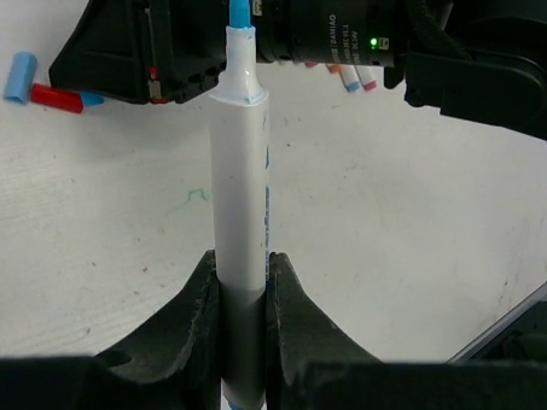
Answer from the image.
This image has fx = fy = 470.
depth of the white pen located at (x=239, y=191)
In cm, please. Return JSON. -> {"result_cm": 9.5}
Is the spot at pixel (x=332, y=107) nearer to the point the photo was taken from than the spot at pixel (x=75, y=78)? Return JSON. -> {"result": false}
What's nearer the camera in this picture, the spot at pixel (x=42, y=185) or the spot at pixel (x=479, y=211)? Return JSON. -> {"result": "spot at pixel (x=42, y=185)"}
